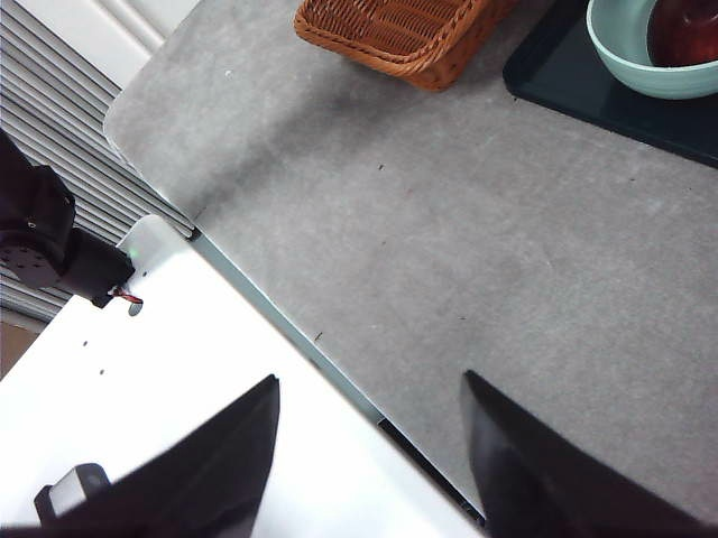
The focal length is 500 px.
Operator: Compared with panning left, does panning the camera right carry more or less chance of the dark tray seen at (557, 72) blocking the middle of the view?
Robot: More.
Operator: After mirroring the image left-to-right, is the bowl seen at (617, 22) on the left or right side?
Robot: Left.
